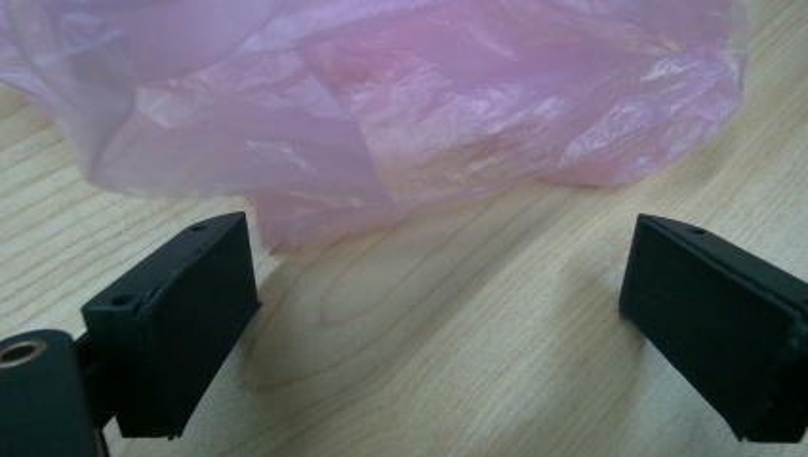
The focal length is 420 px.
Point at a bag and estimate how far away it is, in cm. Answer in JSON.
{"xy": [382, 105], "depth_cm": 11.0}
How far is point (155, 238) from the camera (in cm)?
10.7
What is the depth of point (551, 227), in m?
0.109
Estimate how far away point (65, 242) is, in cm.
10.7
